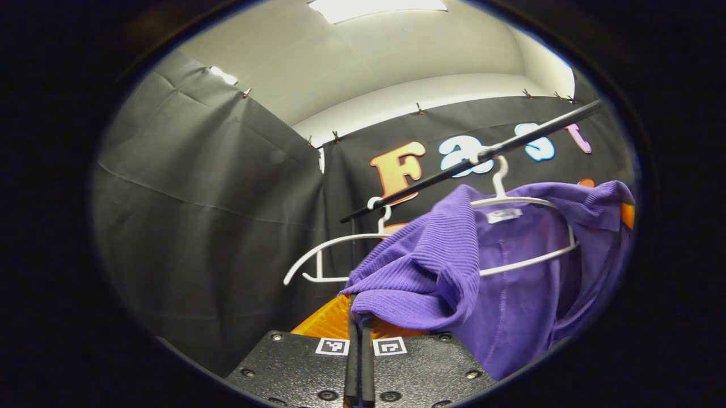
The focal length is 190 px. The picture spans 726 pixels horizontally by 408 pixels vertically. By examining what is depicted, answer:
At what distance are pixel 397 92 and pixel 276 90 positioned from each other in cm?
134.5

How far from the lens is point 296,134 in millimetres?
922

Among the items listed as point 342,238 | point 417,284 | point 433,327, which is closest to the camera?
point 433,327

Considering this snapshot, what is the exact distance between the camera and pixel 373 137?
3.146 ft

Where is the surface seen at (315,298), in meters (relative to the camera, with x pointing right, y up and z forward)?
(-0.195, -0.438, 0.649)

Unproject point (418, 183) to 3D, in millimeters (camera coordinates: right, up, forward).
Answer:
(99, 45, 303)

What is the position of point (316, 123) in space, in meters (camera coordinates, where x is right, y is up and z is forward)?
(-0.514, 1.069, 1.833)

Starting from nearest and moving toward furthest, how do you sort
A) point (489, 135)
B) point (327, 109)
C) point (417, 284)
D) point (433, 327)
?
point (433, 327), point (417, 284), point (489, 135), point (327, 109)

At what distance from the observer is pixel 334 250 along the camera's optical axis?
839 mm

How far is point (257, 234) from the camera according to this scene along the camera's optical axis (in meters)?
0.53

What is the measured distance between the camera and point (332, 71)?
1.39m

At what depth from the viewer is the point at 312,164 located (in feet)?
3.28

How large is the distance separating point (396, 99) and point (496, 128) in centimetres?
132.1

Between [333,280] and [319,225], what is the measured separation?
602 mm

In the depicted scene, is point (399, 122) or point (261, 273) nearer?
point (261, 273)

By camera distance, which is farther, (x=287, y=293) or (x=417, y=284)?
(x=287, y=293)

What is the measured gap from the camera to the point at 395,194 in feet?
1.15

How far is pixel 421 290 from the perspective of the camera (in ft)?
0.33

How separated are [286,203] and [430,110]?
93.4 centimetres

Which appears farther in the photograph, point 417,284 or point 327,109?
point 327,109

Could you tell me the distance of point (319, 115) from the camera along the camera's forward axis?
188.3cm

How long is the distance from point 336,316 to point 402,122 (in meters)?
1.04

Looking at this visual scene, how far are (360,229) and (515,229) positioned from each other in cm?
68.1
